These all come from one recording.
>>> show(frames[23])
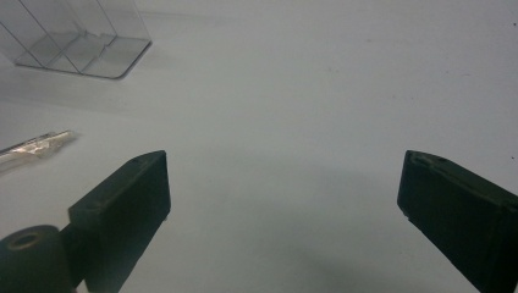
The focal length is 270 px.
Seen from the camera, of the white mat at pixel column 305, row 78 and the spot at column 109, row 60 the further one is the spot at column 109, row 60.
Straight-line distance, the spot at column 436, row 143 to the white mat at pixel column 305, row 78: 100 mm.
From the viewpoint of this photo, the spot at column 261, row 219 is 146 mm away.
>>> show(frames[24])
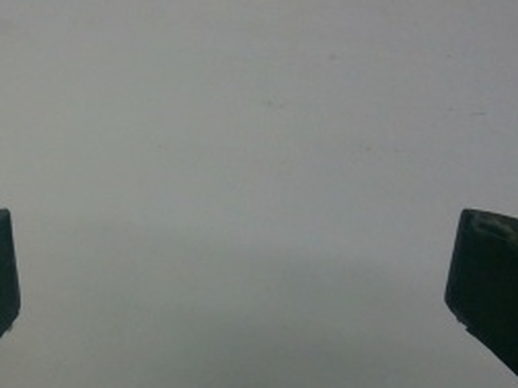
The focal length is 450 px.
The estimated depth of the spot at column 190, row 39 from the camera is 258 mm.
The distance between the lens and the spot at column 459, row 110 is 231 mm.
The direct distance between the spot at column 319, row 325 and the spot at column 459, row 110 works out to 134 mm.
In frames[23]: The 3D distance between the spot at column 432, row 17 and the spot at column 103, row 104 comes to 294 mm.
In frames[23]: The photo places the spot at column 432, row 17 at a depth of 238 mm.
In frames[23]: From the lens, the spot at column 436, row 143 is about 163 mm away.
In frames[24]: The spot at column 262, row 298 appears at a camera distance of 164 mm.
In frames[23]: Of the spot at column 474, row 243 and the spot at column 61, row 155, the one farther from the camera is the spot at column 61, row 155.
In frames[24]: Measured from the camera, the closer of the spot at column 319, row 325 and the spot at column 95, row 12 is the spot at column 319, row 325.
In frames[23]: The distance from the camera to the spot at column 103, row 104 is 212 mm.
